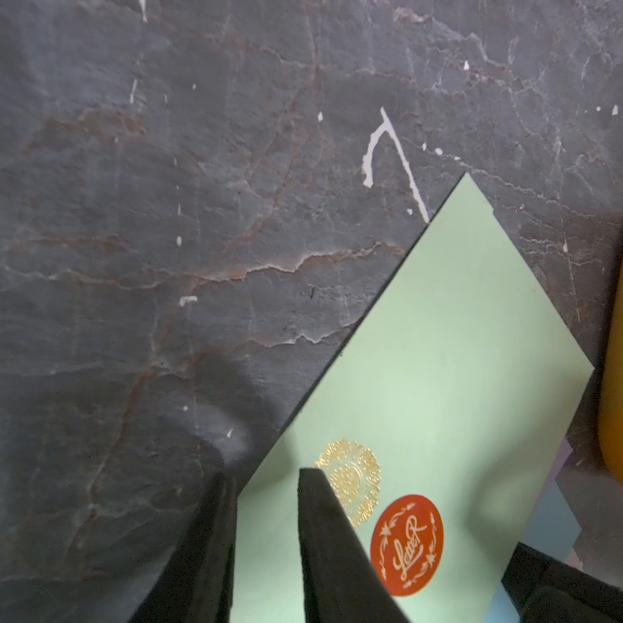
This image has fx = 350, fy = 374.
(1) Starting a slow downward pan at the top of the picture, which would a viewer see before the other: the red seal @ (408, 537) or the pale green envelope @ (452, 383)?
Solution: the pale green envelope
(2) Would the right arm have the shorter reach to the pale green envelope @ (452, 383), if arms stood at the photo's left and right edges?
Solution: yes
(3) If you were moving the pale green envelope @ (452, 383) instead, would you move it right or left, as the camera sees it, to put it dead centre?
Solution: left
